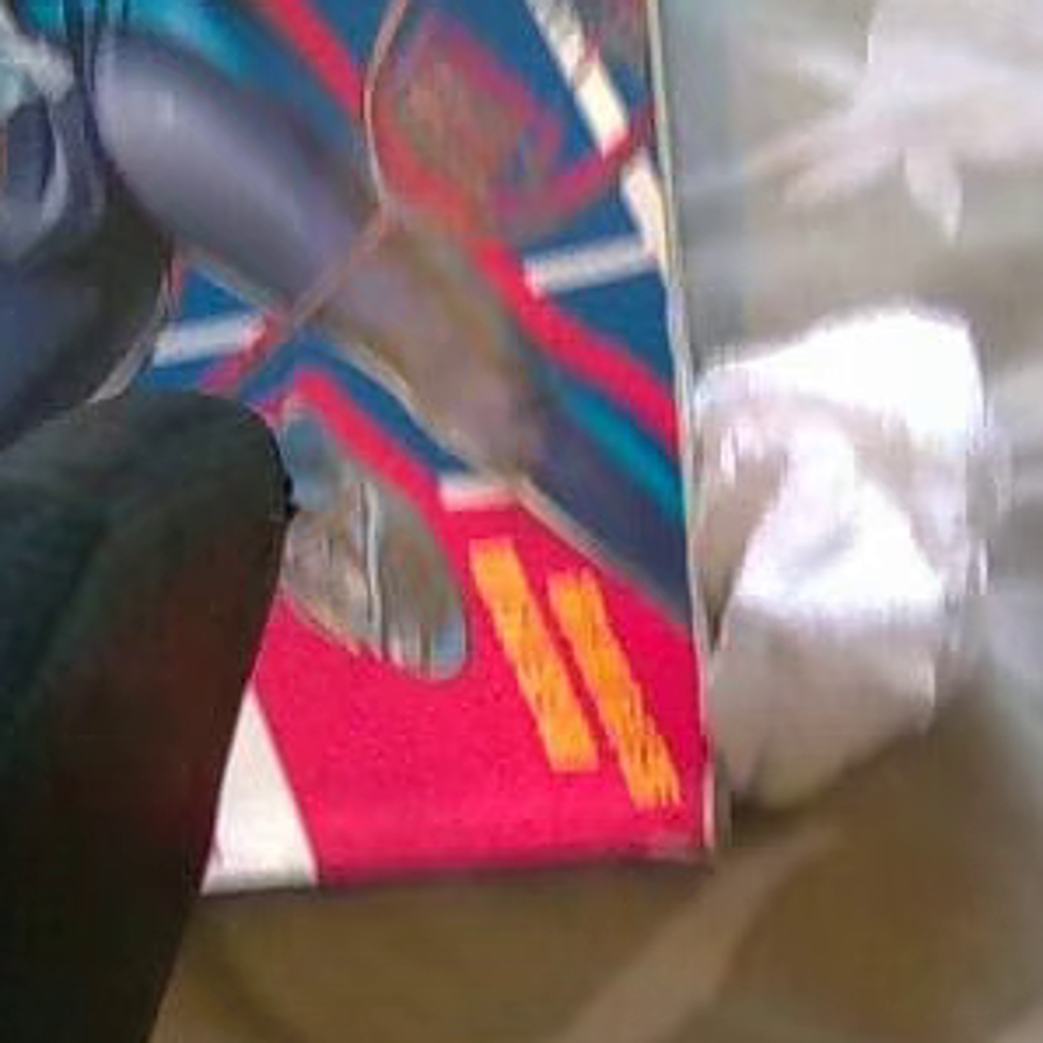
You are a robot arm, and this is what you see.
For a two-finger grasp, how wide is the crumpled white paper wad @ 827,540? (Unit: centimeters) 3cm
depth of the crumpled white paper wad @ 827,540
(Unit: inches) 6in
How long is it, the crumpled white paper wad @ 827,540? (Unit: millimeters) 52mm
